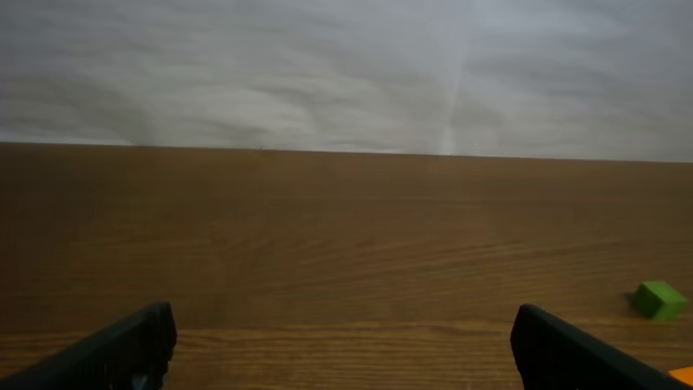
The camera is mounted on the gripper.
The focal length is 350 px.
- gripper approach distance the green cube: 8in
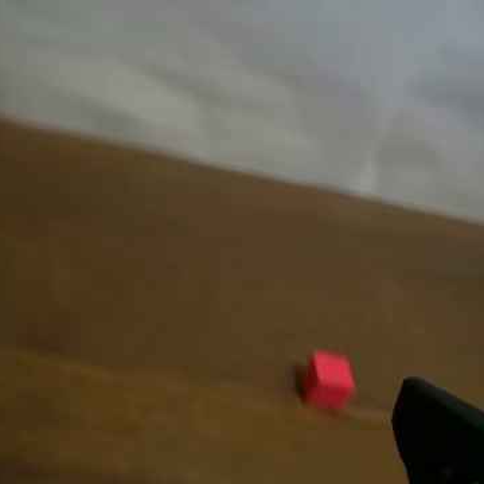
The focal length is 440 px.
- gripper approach distance the red cube: 6in
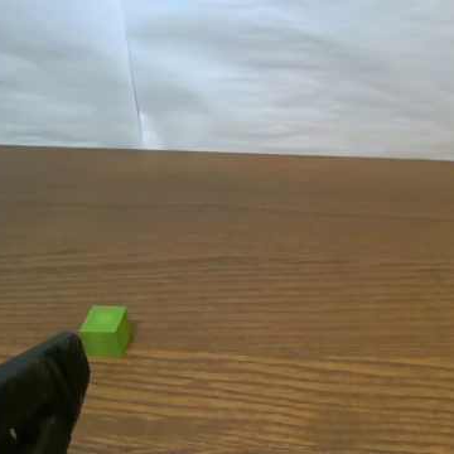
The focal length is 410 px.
- gripper approach distance the green cube: 6in
